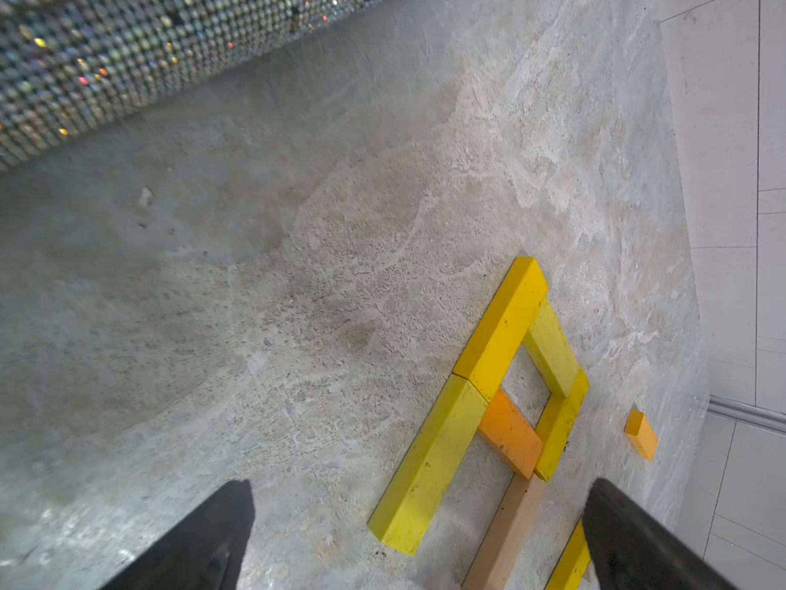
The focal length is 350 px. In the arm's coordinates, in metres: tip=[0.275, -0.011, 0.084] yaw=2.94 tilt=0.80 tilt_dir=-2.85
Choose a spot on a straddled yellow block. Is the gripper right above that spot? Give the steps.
Straddled yellow block: pixel (406, 510)
Where the gripper would land: (304, 403)
Error right in the image ~ 0.045 m
Error up in the image ~ -0.061 m
Image right, in the arm's axes = (cos(yaw), sin(yaw)) = (cos(2.94), sin(2.94)) = (-0.980, 0.200)
Image up, in the arm's axes = (-sin(yaw), cos(yaw)) = (-0.200, -0.980)
Move = error right * image right + error up * image up = 0.045 * (-0.980, 0.200) + (-0.061) * (-0.200, -0.980) = (-0.032, 0.069) m
Target = tip + move = (0.275, -0.011) + (-0.032, 0.069) = (0.243, 0.058) m
Distance to move = sqrt((-0.032)**2 + 0.069**2) = 0.076 m
Lined up (within 0.02 m)? 0.076 >= 0.02, so no
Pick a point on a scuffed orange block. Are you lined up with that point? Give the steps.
Scuffed orange block: pixel (638, 429)
Where the gripper would land: (304, 403)
Error right in the image ~ 0.391 m
Error up in the image ~ -0.137 m
Image right, in the arm's axes = (cos(yaw), sin(yaw)) = (cos(2.94), sin(2.94)) = (-0.980, 0.200)
Image up, in the arm's axes = (-sin(yaw), cos(yaw)) = (-0.200, -0.980)
Move = error right * image right + error up * image up = 0.391 * (-0.980, 0.200) + (-0.137) * (-0.200, -0.980) = (-0.356, 0.212) m
Target = tip + move = (0.275, -0.011) + (-0.356, 0.212) = (-0.081, 0.201) m
Distance to move = sqrt((-0.356)**2 + 0.212**2) = 0.414 m
Lined up (within 0.02 m)? 0.414 >= 0.02, so no
